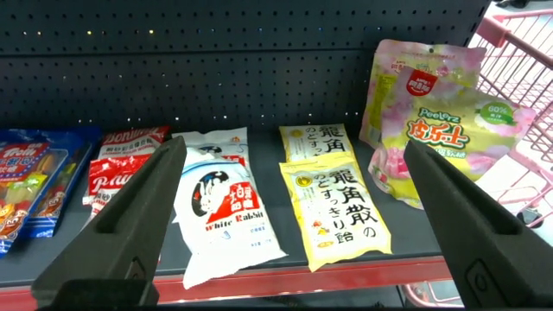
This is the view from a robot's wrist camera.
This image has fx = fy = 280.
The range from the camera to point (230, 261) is 32 cm.
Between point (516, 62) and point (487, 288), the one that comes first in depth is point (487, 288).
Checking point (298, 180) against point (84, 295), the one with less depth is point (84, 295).
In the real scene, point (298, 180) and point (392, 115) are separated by 15 cm, point to point.
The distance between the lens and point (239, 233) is 33 cm.
